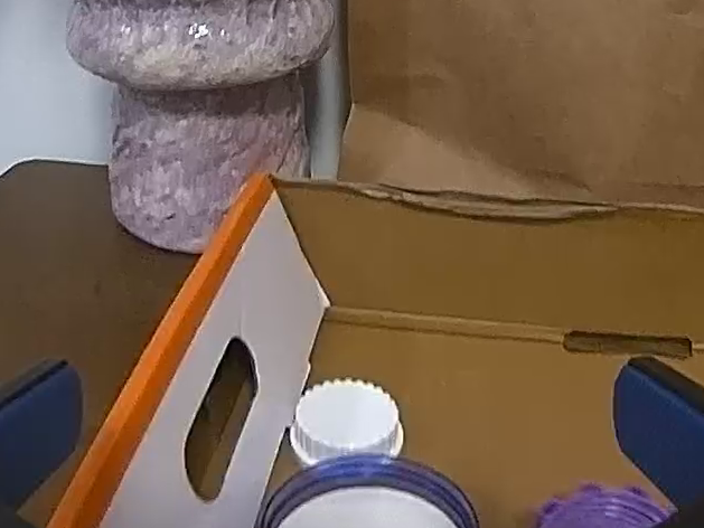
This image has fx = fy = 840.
<question>Is the white cap at <345, 415> less than 8 centimetres in width?
(a) Yes
(b) No</question>
<answer>(a)</answer>
<question>The blue-rimmed lid is the destination. Which way should the box at <500, 319> be pushed: left or right?
(a) right
(b) left</question>
<answer>(b)</answer>
<question>Relative to the box at <500, 319>, which way is the white cap at <345, 415> in the photo: right or left?
(a) right
(b) left</question>
<answer>(b)</answer>
<question>To reach the blue-rimmed lid, which vertical direction in the picture must the box at <500, 319> travel?
(a) up
(b) down</question>
<answer>(b)</answer>
